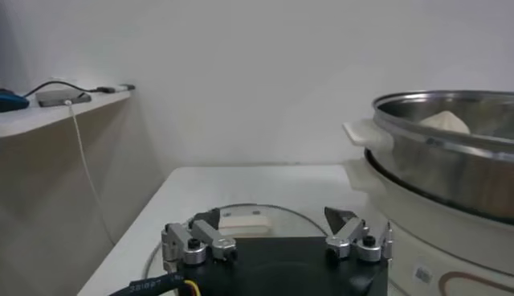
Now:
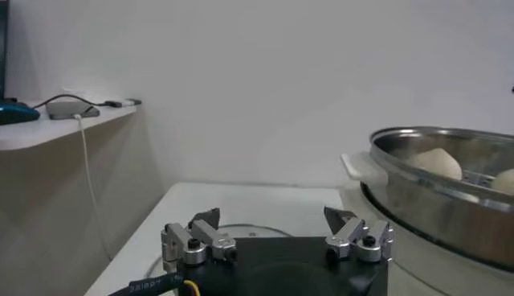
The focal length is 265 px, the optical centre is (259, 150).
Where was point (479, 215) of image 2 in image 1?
[492, 171]
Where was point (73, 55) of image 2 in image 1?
[60, 42]
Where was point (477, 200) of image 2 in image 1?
[490, 155]
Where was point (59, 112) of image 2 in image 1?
[48, 98]
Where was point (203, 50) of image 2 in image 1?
[194, 27]
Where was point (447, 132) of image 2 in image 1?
[455, 95]
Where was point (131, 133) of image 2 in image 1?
[127, 119]
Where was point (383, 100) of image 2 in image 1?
[384, 69]
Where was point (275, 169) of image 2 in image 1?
[276, 148]
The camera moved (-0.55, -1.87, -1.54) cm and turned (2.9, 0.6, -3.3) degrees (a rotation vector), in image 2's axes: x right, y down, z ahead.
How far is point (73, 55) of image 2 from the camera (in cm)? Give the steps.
Same point in image 1: (60, 42)
Lens distortion: small
Corrected for the turn = (60, 42) rotated by (-2.9, -0.6, 3.3) degrees = (66, 45)
Shift in y = 45 - 55 = -10 px
Pixels from centre = 45 - 150 = -105 px
Depth = (focal length * move down - pixels from centre * move ahead) / shift = (265 * (-1.87) - (-105) * (-1.54)) / (-10) = (-495.55 - 161.7) / (-10) = -657.25 / (-10) = 65.7 cm
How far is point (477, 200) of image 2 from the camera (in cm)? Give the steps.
Same point in image 1: (490, 155)
Lens distortion: small
Corrected for the turn = (490, 155) rotated by (-2.9, -0.6, 3.3) degrees = (485, 181)
Shift in y = 181 - 200 = -19 px
Pixels from centre = 181 - 150 = 31 px
Depth = (focal length * move down - pixels from centre * move ahead) / shift = (265 * (-1.87) - 31 * (-1.54)) / (-19) = (-495.55 - (-47.74)) / (-19) = -447.81 / (-19) = 23.6 cm
